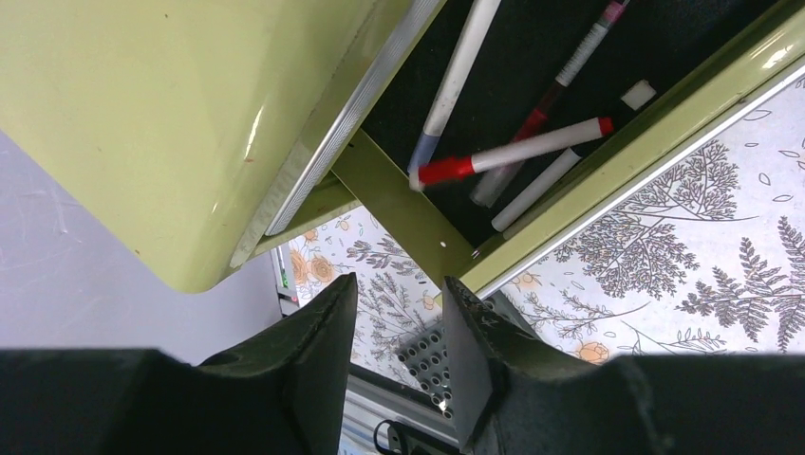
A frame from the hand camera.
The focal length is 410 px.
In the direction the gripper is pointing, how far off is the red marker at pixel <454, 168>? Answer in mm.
Roughly 95 millimeters ahead of the tips.

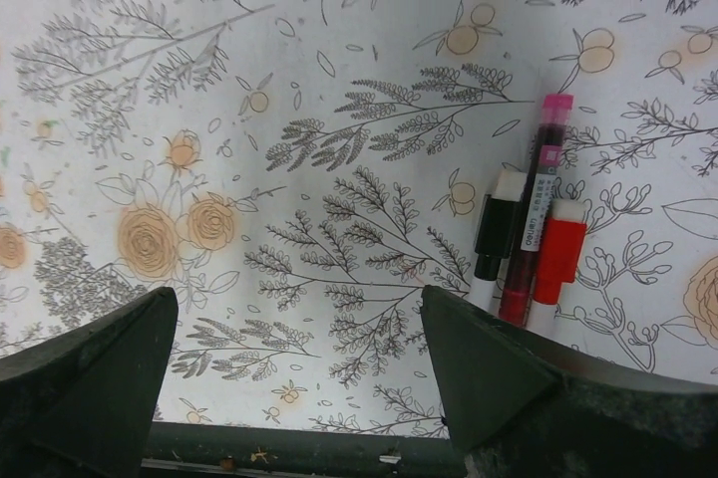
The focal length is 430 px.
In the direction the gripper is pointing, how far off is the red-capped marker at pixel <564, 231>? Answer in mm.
Roughly 24 millimeters ahead of the tips.

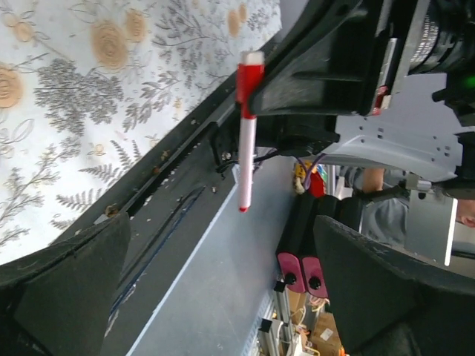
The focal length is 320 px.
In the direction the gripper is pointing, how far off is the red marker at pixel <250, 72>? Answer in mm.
Roughly 94 millimeters ahead of the tips.

